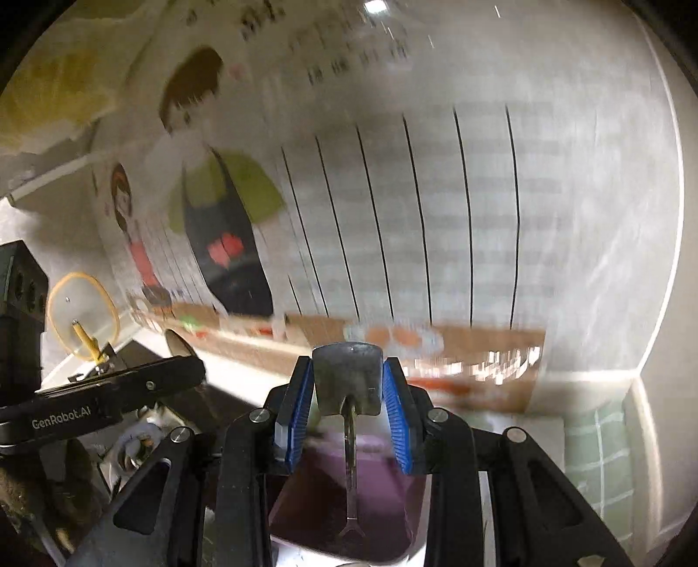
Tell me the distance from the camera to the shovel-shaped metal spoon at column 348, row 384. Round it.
0.12 meters
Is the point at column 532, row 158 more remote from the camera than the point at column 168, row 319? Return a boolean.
false
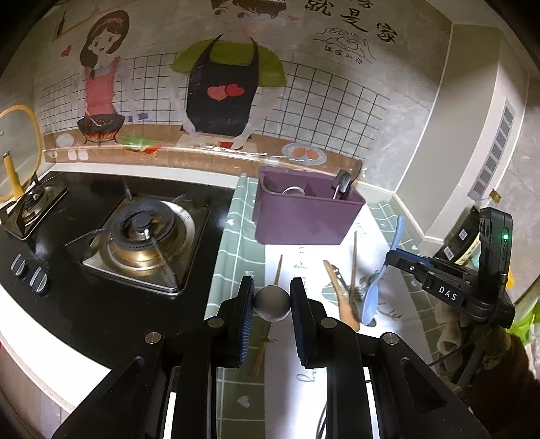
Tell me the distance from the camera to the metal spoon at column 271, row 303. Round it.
0.11 meters
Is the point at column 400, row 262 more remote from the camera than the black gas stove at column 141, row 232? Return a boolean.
false
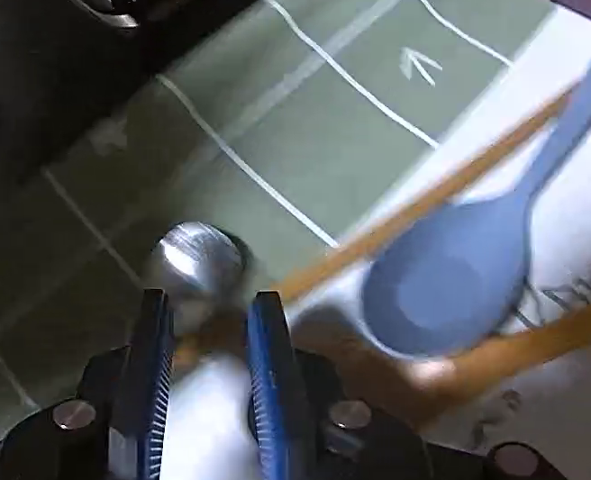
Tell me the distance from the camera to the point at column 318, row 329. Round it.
0.15 meters
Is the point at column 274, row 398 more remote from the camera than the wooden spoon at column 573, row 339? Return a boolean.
false
